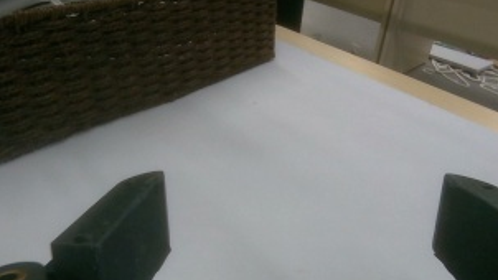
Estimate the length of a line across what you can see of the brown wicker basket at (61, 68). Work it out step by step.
Real size ≈ 11.3 cm
Edge pixels: (88, 2), (131, 111)
Apparent size = √((131 - 88)² + (111 - 2)²) = 117 px
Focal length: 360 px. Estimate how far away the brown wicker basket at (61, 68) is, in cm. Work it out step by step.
Depth = focal length × real size / apparent size = 360 × 11.3 / 117 = 34.8 cm
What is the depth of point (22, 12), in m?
0.283
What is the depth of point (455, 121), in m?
0.418
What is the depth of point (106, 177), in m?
0.319
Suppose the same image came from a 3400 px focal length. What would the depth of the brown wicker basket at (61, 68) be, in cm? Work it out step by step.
Depth = focal length × real size / apparent size = 3400 × 11.3 / 117 = 328.4 cm
